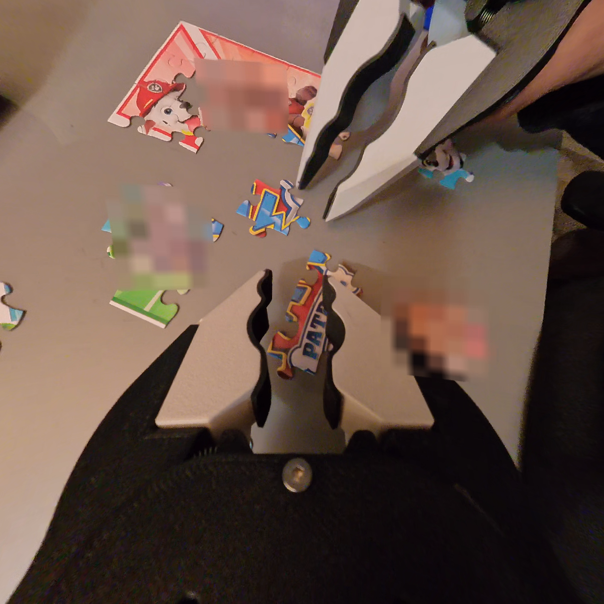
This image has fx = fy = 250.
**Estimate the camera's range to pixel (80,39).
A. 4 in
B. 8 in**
B. 8 in

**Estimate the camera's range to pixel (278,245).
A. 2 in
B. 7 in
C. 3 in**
B. 7 in

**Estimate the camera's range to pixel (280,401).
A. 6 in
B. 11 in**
A. 6 in

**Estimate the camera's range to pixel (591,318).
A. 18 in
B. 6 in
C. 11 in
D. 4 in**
B. 6 in

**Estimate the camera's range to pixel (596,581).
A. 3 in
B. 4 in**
B. 4 in

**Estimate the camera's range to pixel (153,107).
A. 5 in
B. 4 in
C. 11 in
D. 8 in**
D. 8 in

